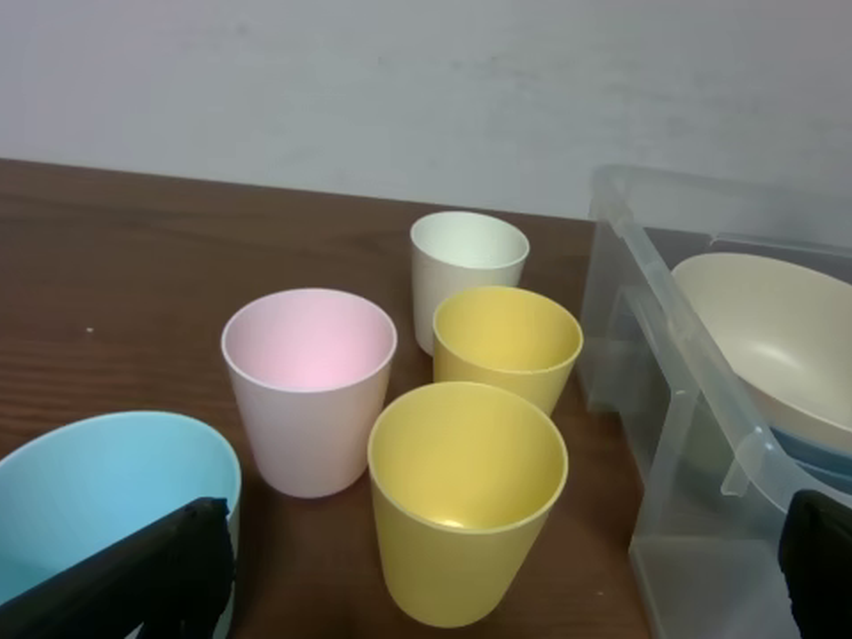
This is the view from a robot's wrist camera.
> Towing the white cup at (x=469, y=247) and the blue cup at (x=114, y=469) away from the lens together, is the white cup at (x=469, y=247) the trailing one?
no
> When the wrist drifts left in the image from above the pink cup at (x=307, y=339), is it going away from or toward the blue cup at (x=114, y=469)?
toward
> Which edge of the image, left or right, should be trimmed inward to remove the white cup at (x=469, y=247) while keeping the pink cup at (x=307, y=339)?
right
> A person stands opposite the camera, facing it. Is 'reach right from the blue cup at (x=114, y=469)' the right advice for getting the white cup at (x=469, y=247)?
no
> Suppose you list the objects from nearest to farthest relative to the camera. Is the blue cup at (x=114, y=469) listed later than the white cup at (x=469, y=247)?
no
